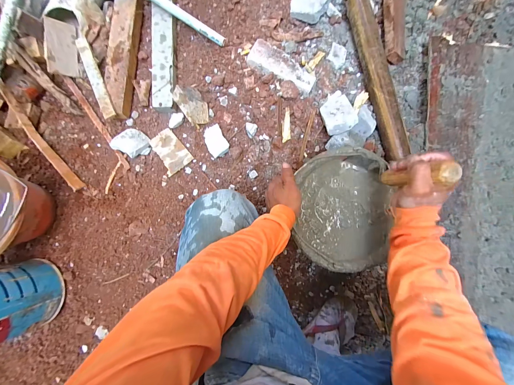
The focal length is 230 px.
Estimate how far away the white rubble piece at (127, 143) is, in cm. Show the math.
Opposite edges: (109, 144), (150, 144)
Real size ≈ 11.3 cm
Size in the image = 150 − 109 = 41 px
Depth = focal length × real size ÷ size in the image = 230 × 11.3 ÷ 41 = 63.4 cm
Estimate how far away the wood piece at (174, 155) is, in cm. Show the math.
Opposite edges: (158, 133), (183, 168)
Real size ≈ 11.7 cm
Size in the image = √((183 − 158)² + (168 − 133)²) = 43 px
Depth = focal length × real size ÷ size in the image = 230 × 11.7 ÷ 43 = 62.6 cm
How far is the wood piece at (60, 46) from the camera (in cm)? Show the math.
Opposite edges: (57, 19), (62, 75)
Real size ≈ 15.5 cm
Size in the image = √((62 − 57)² + (75 − 19)²) = 56 px
Depth = focal length × real size ÷ size in the image = 230 × 15.5 ÷ 56 = 63.7 cm
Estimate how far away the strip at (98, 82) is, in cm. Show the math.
Opposite edges: (79, 36), (111, 118)
Real size ≈ 23.8 cm
Size in the image = √((111 − 79)² + (118 − 36)²) = 88 px
Depth = focal length × real size ÷ size in the image = 230 × 23.8 ÷ 88 = 62.2 cm
